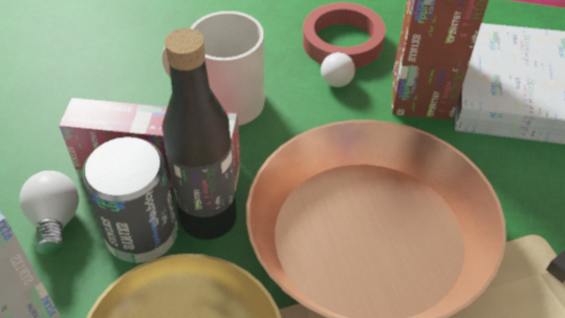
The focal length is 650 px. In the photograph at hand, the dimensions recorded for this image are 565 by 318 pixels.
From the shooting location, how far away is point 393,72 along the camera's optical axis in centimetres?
81.1

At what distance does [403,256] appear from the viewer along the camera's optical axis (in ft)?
2.090

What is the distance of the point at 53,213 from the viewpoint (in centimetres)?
62.1

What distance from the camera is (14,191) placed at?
0.692 meters

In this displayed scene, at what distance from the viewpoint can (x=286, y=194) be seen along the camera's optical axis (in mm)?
681

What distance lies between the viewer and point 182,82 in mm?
511

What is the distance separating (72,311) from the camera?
0.600 meters

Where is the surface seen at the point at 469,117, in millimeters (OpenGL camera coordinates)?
(205, 46, -736)

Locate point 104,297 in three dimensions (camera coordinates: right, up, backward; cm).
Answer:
(-15.6, -12.1, -55.7)

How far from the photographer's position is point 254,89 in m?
0.731

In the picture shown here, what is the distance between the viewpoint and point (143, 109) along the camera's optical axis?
0.656 metres
